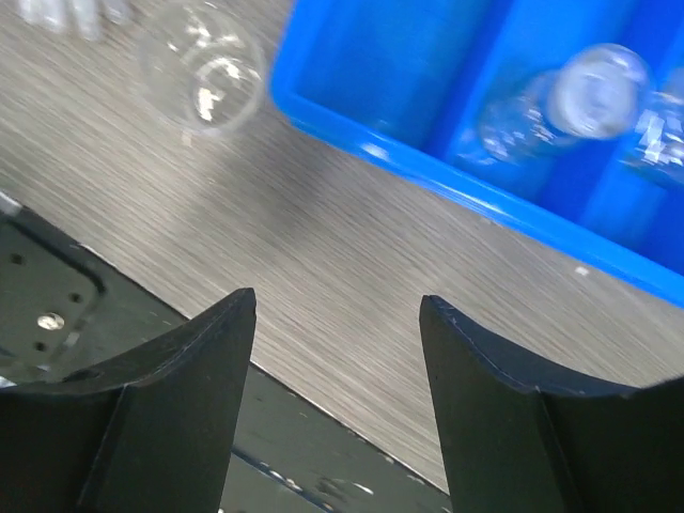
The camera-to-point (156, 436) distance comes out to 74 mm.
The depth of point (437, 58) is 256 mm.
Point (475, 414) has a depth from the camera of 90 mm.
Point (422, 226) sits 276 mm from the camera.
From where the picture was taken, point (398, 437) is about 304 mm away.
